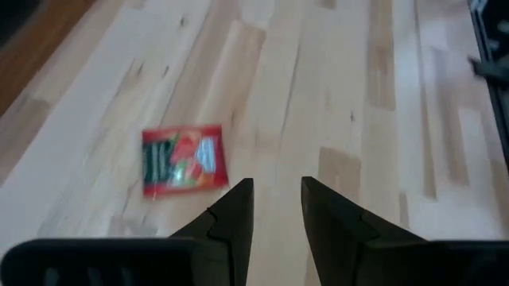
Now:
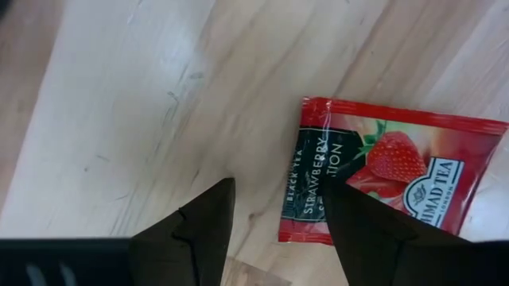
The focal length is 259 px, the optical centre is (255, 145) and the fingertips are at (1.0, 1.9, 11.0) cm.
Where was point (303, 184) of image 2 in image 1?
[151, 165]
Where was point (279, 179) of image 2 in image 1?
[141, 166]
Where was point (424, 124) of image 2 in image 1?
[194, 128]
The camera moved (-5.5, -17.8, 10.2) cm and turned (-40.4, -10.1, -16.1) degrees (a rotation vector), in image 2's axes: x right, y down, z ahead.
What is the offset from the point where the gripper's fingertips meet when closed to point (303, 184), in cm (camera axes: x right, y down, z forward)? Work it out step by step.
Same point in image 1: (151, 165)
Lens distortion: small
Without the rotation = (151, 165) rotated by (40.4, 10.1, 16.1) degrees = (210, -69)
Shift in y = -69 − 184 = -253 px
Pixels from centre = -69 − 145 = -214 px
Depth = (focal length × move down − pixels from centre × move ahead) / shift = (259 × (-17.8) − (-214) × 10.2) / (-253) = (-4610.2 − (-2182.8)) / (-253) = -2427.4 / (-253) = 9.6 cm
Right of the camera = (x − centre x) × depth / focal length = (303 − 255) × 9.6 / 259 = 1.8 cm
Down from the camera = (y − centre y) × depth / focal length = (184 − 145) × 9.6 / 259 = 1.4 cm
From the fingertips = (right, down, depth) − fingertips = (1.8, 1.4, 9.6) − (1.0, 1.9, 11.0) = (0.8, -0.5, -1.4) cm
Is that point where the fingertips would close? yes
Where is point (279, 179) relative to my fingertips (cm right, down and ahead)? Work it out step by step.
Same point in image 1: (141, 166)
Lens distortion: small
Without the rotation = (141, 166) rotated by (40.4, 10.1, 16.1) degrees = (199, -70)
Shift in y = -70 − 179 = -249 px
Pixels from centre = -70 − 145 = -215 px
Depth = (focal length × move down − pixels from centre × move ahead) / shift = (259 × (-17.8) − (-215) × 10.2) / (-249) = (-4610.2 − (-2193)) / (-249) = -2417.2 / (-249) = 9.7 cm
Right of the camera = (x − centre x) × depth / focal length = (279 − 255) × 9.7 / 259 = 0.9 cm
Down from the camera = (y − centre y) × depth / focal length = (179 − 145) × 9.7 / 259 = 1.3 cm
From the fingertips = (right, down, depth) − fingertips = (0.9, 1.3, 9.7) − (1.0, 1.9, 11.0) = (-0.1, -0.6, -1.3) cm
Is that point where the fingertips would close? maybe
